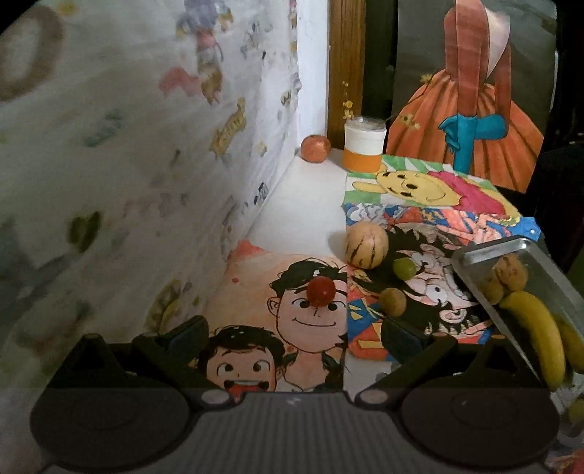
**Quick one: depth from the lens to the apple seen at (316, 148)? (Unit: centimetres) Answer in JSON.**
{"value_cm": 53.2}

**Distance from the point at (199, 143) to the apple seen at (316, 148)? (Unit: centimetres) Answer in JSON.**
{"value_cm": 41.8}

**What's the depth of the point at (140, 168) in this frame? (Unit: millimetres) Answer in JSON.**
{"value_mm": 109}

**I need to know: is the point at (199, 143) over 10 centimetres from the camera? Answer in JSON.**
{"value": true}

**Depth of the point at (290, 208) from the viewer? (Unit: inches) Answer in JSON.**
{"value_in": 16.2}

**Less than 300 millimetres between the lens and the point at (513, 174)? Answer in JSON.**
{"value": false}

